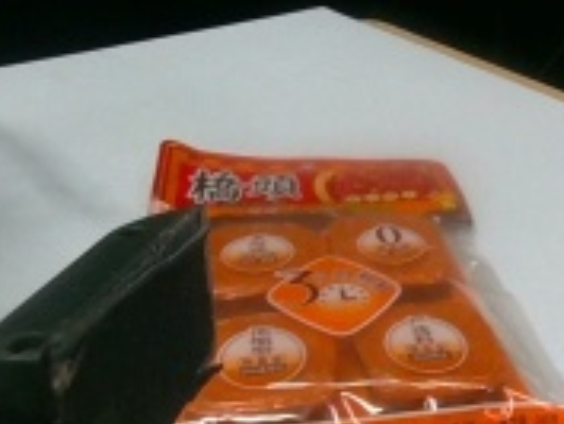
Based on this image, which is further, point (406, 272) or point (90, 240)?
point (90, 240)

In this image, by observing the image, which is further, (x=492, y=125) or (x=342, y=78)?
(x=342, y=78)

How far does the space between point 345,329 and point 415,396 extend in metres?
0.04

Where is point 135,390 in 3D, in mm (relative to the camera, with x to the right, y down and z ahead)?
(-15, 19, 79)

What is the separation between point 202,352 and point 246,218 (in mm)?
299

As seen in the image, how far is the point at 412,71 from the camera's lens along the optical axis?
0.64 metres

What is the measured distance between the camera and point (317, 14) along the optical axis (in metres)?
0.78

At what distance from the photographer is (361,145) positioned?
50.7cm

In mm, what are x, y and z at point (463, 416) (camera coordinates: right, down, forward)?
(71, 80, 264)

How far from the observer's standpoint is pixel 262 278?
1.098 feet

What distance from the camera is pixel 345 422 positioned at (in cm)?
26.3

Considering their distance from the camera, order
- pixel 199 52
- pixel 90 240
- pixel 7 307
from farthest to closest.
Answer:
pixel 199 52
pixel 90 240
pixel 7 307

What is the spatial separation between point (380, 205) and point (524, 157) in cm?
14.6

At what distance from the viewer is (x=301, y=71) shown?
0.63m

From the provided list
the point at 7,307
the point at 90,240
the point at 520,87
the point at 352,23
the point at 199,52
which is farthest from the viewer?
the point at 352,23

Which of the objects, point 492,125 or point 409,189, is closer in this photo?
point 409,189

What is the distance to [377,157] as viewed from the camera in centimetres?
49.0

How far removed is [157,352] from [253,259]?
266 mm

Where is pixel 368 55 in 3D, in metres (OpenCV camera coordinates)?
(0.085, -0.151, 0.668)

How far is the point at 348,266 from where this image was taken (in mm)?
341

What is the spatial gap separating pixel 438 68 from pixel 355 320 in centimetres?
40.2

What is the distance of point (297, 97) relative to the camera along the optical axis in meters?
0.58

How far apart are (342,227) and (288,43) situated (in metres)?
0.37
